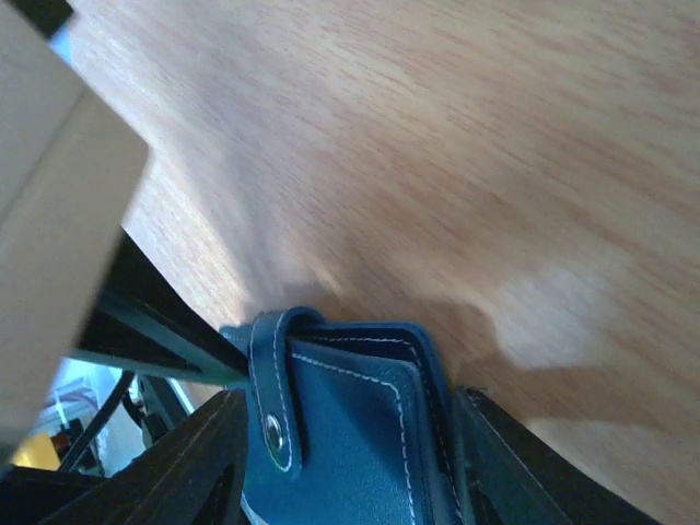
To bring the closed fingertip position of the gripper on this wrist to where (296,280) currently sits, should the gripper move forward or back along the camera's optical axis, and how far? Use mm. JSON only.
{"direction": "forward", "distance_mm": 38}

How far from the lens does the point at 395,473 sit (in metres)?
0.091

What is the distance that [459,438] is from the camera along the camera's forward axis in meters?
0.068

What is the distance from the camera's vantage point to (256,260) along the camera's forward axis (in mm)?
150

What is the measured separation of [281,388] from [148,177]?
148mm

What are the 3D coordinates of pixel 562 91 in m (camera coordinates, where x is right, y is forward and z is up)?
(0.033, 0.065, 0.026)

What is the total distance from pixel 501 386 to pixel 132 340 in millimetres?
93

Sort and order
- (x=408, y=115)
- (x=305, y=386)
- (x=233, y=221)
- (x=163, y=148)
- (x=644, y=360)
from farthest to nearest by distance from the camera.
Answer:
1. (x=163, y=148)
2. (x=233, y=221)
3. (x=305, y=386)
4. (x=408, y=115)
5. (x=644, y=360)

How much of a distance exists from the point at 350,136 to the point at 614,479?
8.5 cm

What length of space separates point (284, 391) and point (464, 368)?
0.050 m

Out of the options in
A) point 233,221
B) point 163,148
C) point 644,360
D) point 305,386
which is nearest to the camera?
point 644,360

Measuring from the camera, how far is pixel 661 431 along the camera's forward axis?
0.216ft

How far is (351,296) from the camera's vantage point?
0.379ft

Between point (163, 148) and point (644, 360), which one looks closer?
point (644, 360)

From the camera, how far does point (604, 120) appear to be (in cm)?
6.2

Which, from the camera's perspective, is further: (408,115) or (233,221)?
(233,221)

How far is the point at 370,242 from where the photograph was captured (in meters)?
0.105

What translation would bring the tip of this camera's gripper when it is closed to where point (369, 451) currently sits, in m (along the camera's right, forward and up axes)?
(0.004, 0.002, -0.010)

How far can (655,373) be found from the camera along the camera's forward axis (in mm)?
65

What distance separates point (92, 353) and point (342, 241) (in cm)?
7.2

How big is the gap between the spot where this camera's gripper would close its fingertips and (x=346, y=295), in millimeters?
32

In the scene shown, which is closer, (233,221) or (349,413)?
(349,413)

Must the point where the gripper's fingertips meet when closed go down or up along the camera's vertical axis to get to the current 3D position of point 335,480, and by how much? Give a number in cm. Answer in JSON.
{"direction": "down", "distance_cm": 2.3}

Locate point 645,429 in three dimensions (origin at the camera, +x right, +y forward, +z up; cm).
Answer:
(4.7, 6.7, -2.7)

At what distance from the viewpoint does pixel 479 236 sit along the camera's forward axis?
0.268 ft

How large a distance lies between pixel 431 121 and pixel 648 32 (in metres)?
0.036

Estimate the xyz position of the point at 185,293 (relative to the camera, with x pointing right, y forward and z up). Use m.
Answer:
(-0.081, 0.214, -0.017)
